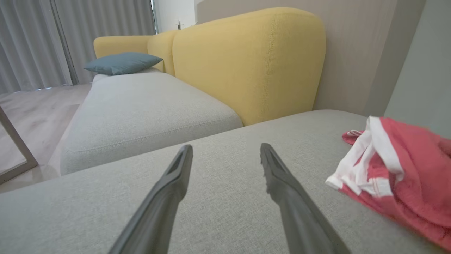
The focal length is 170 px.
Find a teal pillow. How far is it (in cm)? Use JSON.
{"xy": [127, 62], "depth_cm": 137.3}
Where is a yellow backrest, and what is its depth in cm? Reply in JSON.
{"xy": [248, 55], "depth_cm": 58.9}
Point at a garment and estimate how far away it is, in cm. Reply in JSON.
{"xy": [392, 174], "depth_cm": 19.7}
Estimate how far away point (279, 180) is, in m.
0.077
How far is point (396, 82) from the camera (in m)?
0.677
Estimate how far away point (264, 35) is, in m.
0.532
